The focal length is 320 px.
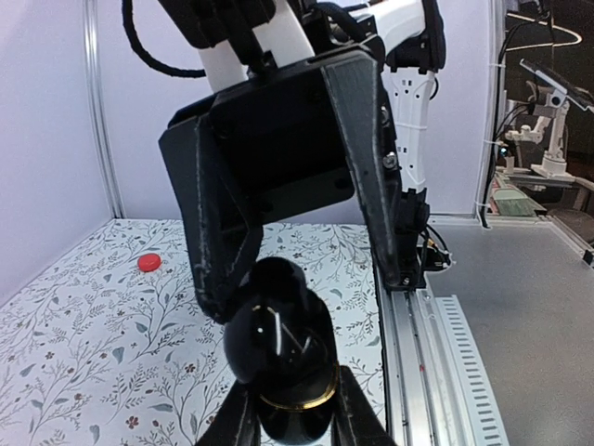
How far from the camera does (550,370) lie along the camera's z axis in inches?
11.36

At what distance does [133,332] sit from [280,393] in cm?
44.1

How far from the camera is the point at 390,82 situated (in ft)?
1.424

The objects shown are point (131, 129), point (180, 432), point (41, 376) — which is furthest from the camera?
point (131, 129)

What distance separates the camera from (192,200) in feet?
0.330

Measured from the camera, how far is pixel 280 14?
4.72 inches

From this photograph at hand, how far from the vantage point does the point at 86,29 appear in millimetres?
640

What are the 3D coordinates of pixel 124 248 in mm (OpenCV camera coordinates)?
(-388, 68, 655)

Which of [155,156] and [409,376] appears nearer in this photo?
[409,376]

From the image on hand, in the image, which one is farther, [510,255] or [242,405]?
[510,255]

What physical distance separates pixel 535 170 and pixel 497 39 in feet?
2.469

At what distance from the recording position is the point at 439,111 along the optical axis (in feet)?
2.100

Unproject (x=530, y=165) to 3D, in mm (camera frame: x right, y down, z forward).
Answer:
(988, -222, 1059)

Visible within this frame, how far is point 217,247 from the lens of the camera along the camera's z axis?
10.1 cm

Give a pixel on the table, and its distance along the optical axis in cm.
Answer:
(74,353), 35.9 cm

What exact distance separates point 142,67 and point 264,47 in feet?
2.478

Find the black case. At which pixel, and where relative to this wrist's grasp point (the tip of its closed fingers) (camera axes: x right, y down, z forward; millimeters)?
[278,353], offset (-4, -22, -28)

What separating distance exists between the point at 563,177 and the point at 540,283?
82.8 cm

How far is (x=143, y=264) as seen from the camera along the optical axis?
57.2 centimetres
